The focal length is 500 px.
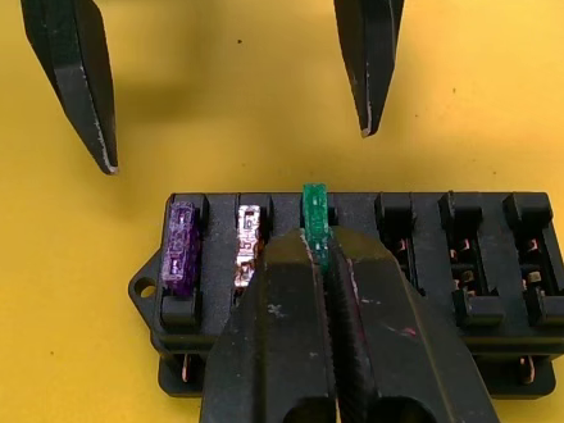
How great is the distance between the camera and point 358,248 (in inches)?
3.47

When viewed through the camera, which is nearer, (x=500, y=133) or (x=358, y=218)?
(x=358, y=218)

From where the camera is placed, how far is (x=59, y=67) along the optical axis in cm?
13.0

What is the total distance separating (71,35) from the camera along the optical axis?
0.430 ft

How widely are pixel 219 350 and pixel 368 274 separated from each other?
0.025 metres

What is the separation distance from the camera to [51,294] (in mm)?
137

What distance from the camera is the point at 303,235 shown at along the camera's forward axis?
0.318 feet

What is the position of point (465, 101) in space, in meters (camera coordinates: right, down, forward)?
(0.063, -0.038, 0.172)

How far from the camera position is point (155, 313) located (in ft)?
0.357

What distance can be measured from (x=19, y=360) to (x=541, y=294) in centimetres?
12.8

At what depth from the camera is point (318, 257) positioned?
94mm

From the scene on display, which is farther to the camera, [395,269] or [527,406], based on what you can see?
[527,406]

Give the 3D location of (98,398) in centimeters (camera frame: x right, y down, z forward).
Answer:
(-4.7, 4.7, 12.6)

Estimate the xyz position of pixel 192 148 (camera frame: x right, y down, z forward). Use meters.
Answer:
(-0.029, -0.020, 0.160)

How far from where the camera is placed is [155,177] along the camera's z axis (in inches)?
6.09

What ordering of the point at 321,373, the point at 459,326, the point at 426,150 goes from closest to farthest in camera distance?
the point at 321,373 < the point at 459,326 < the point at 426,150

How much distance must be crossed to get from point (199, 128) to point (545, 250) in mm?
106

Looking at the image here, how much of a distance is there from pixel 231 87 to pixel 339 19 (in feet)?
0.145

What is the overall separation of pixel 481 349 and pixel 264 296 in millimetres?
65

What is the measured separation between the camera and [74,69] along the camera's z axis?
0.131m

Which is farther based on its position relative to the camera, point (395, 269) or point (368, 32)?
point (368, 32)

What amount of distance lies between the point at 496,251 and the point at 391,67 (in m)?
0.058

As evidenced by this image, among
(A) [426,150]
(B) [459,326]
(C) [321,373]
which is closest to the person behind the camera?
(C) [321,373]
